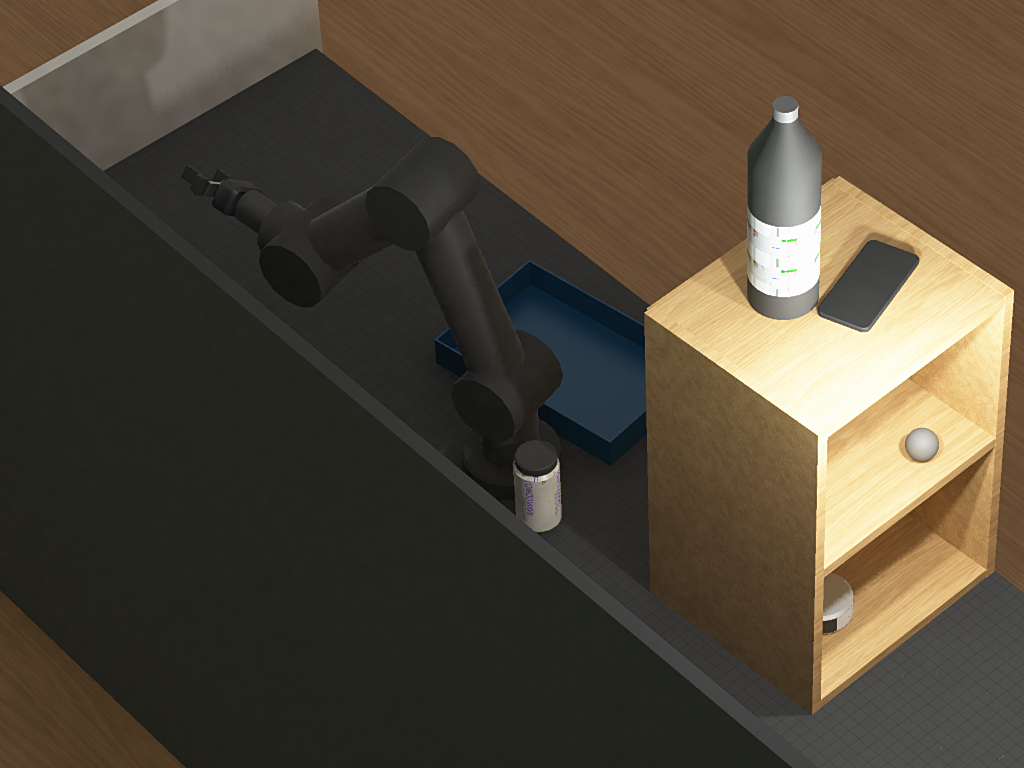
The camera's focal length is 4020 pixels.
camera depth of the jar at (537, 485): 527 cm
